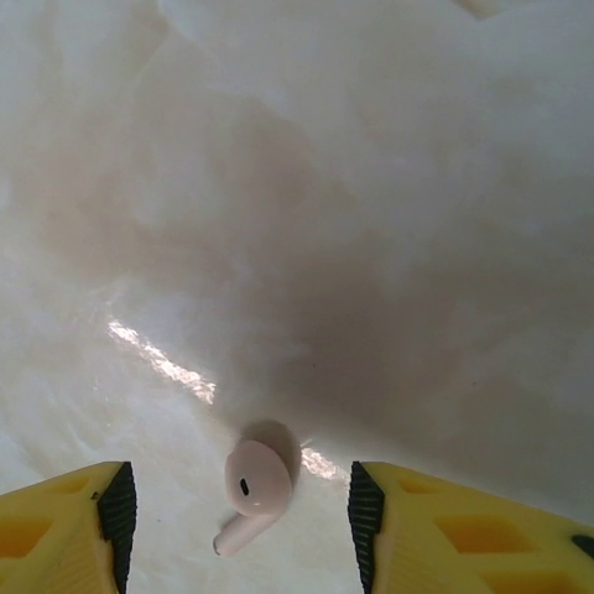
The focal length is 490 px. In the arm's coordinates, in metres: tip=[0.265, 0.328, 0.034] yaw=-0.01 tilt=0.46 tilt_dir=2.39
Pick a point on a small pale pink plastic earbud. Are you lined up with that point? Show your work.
Small pale pink plastic earbud: at (258, 477)
Going straight down, the gripper lands at: (276, 437)
Error right in the picture ≈ -0.003 m
Error up in the picture ≈ -0.008 m
Picture right, in the arm's axes = (cos(yaw), sin(yaw)) = (cos(-0.01), sin(-0.01)) = (1.000, -0.010)
Picture up, in the arm's axes = (-sin(yaw), cos(yaw)) = (0.010, 1.000)
Move = error right * picture right + error up * picture up = -0.003 * (1.000, -0.010) + (-0.008) * (0.010, 1.000) = (-0.003, -0.008) m
Target = tip + move = (0.265, 0.328) + (-0.003, -0.008) = (0.262, 0.320) m
Length of the move = sqrt((-0.003)^2 + (-0.008)^2) = 0.009 m
Lined up (within 0.02 m)? 0.009 < 0.02, so yes
